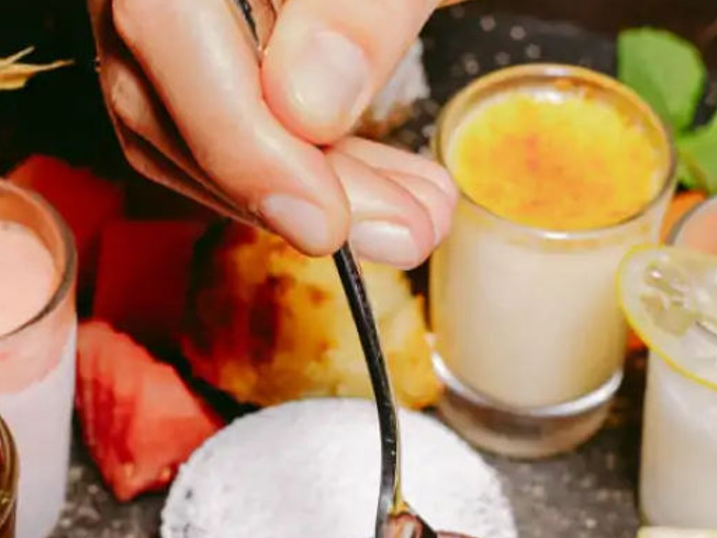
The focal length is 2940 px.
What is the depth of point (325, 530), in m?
0.50
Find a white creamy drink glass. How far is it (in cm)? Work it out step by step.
Pixel: (541, 252)
Edges: (510, 456), (567, 67)
Size in pixels = √((567 − 510)² + (456 − 67)²) = 393 px
True size ≈ 7.2 cm
Depth = focal length × true size / size in pixels = 2940 × 7.2 / 393 = 53.9 cm
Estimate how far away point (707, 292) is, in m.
0.51
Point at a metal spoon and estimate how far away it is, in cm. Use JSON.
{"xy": [398, 528], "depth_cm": 46.2}
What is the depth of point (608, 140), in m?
0.55
